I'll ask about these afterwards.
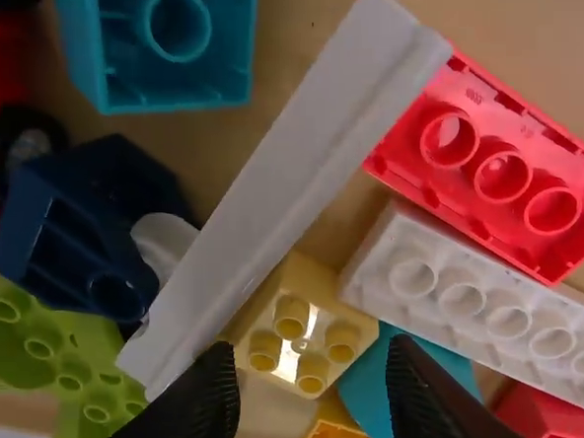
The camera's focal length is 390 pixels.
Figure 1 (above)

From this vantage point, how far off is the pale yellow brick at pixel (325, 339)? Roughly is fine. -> 109 mm
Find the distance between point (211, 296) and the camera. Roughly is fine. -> 76 mm
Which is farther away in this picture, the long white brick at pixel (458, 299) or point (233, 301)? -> The long white brick at pixel (458, 299)
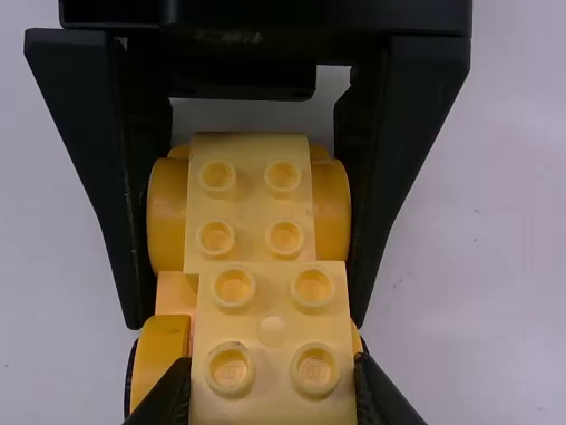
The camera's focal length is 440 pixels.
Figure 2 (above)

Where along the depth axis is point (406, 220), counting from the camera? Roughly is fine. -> 157 mm
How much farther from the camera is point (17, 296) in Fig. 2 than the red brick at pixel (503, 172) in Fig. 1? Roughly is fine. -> 43 mm
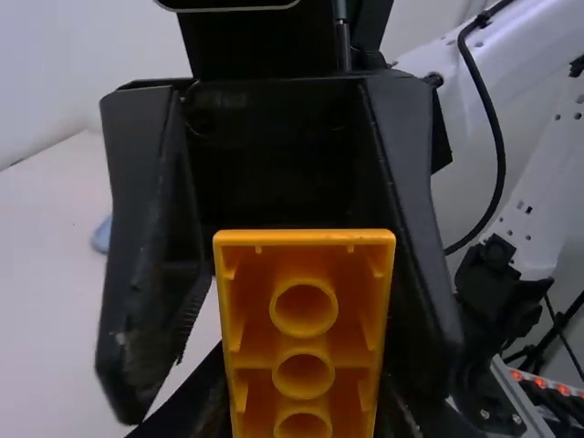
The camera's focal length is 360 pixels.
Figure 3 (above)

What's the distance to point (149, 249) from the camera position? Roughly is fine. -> 66 mm
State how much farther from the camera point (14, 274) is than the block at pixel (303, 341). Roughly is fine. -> 339 mm
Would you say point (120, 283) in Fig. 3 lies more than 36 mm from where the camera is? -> Yep
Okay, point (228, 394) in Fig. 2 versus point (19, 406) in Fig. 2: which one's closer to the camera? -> Point (228, 394) in Fig. 2
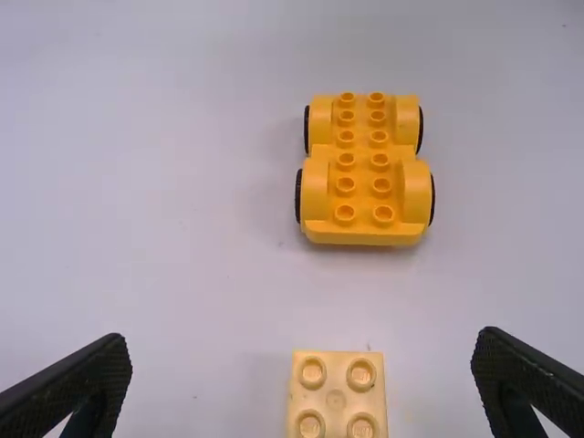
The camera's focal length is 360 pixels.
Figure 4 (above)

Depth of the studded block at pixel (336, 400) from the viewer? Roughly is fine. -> 112 mm
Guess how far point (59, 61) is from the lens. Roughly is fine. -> 287 mm
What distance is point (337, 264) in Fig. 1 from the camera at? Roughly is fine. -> 119 mm
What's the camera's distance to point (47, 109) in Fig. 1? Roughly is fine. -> 106 mm
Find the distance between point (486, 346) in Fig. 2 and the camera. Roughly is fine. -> 139 mm
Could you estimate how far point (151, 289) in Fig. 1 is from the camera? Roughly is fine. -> 83 mm
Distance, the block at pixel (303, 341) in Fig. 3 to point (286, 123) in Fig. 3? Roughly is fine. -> 69 mm
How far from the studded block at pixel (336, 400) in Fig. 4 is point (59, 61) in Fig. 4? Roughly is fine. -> 330 mm
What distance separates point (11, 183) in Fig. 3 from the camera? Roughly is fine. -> 565 mm
